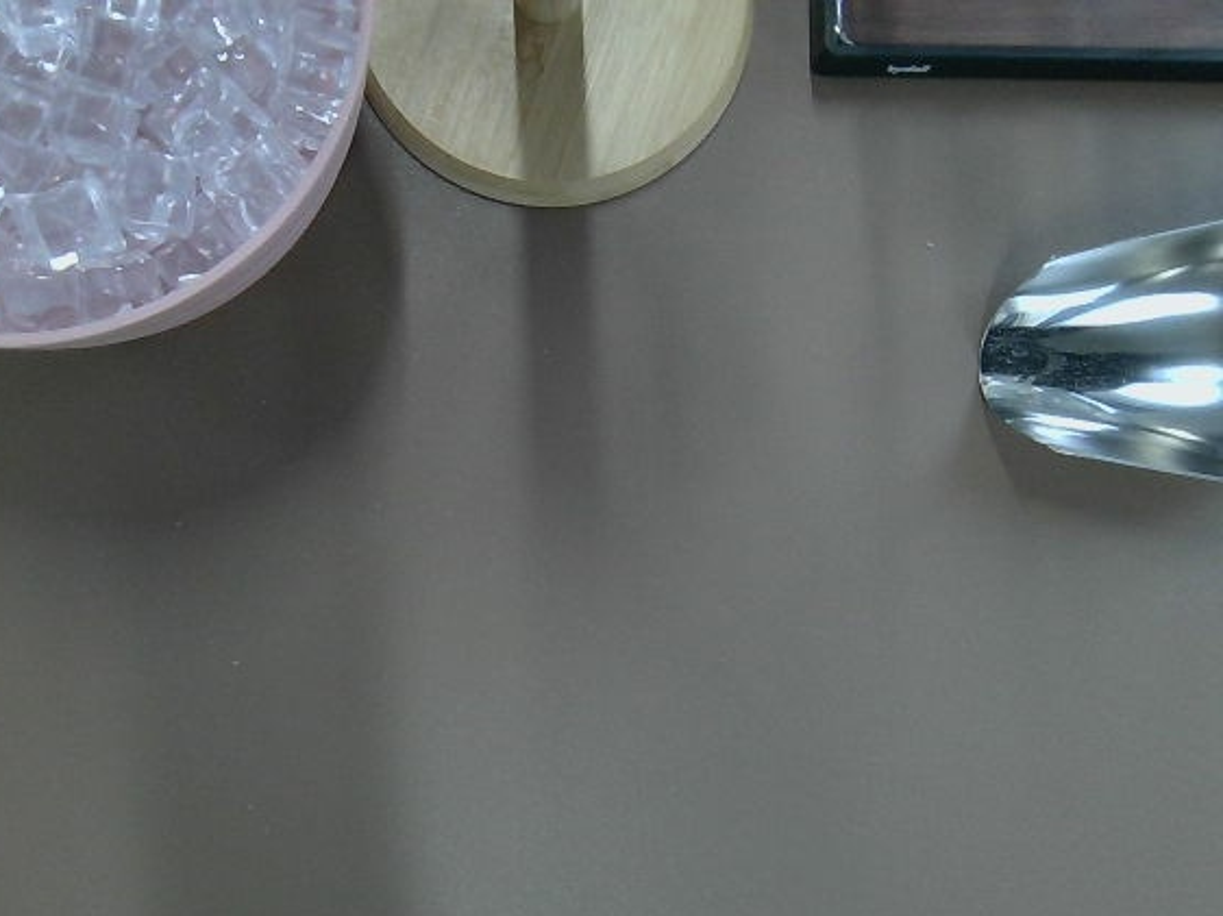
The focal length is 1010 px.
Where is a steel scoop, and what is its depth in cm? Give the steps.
Pixel: (1113, 360)
Edges: (1101, 246), (1101, 462)
Size in pixels = 462 - 246 = 216 px
Physical size ~ 7.7 cm
Distance = focal length * physical size / size in pixels = 1010 * 7.7 / 216 = 36.0 cm
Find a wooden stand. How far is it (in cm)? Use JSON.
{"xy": [560, 96], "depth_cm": 36.8}
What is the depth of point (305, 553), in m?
0.369
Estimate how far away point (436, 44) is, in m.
0.367
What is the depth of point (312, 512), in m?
0.370
